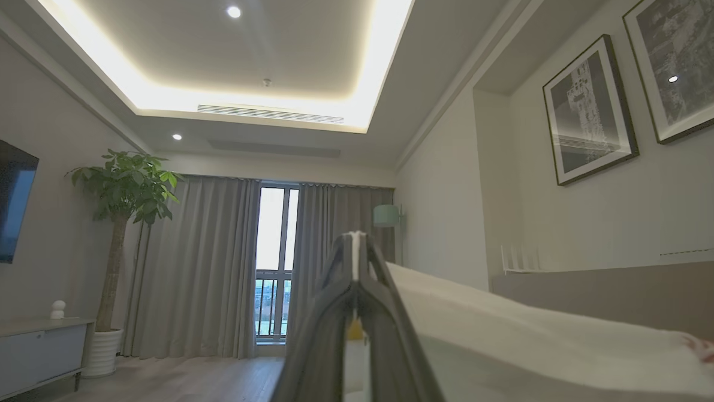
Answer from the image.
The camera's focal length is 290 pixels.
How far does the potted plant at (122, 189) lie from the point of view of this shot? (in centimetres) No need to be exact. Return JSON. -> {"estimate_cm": 245}
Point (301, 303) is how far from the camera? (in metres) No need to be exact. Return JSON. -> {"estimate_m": 3.16}
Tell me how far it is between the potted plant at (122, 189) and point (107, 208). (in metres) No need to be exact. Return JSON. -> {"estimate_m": 0.29}
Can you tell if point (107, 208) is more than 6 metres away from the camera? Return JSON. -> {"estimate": false}
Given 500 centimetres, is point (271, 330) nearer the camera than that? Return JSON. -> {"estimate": true}
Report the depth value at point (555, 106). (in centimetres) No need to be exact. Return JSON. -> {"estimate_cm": 163}
